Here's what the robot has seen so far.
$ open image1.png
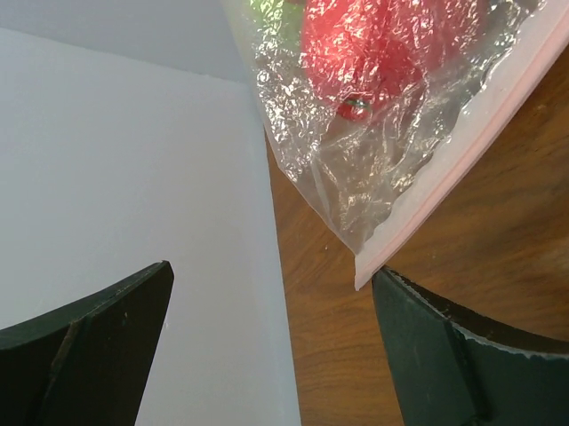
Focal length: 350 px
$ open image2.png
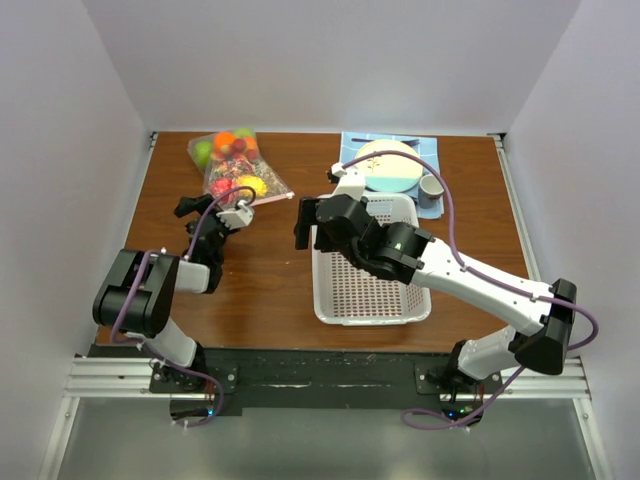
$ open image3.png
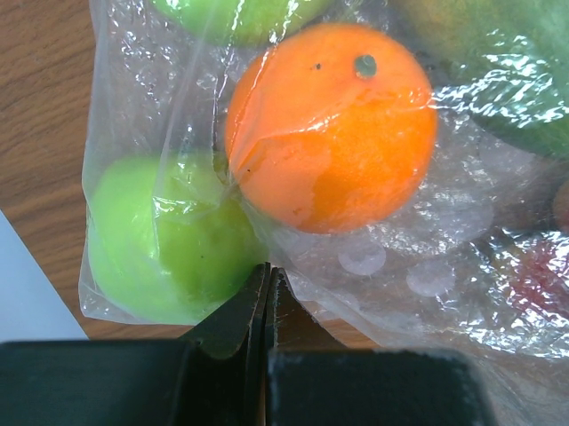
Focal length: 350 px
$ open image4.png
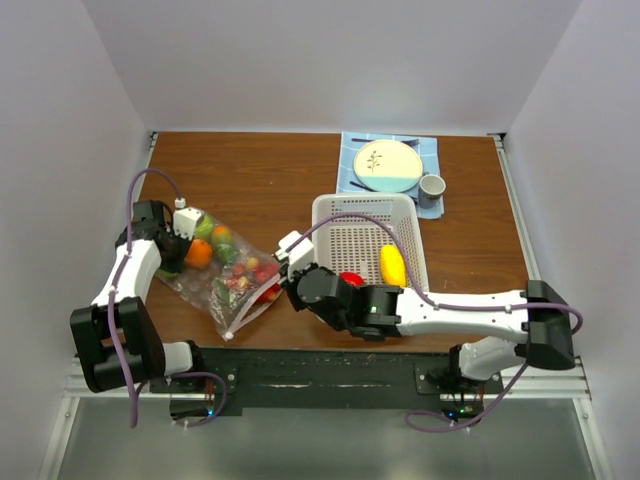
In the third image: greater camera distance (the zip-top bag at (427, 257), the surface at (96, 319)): The surface at (96, 319)
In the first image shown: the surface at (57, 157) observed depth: 0.381 m
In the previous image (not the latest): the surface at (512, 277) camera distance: 0.172 m
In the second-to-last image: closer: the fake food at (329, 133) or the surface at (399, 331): The fake food at (329, 133)
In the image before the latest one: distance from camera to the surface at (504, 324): 0.182 m
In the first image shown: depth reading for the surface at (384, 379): 0.222 m
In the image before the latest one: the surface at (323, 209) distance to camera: 0.115 m
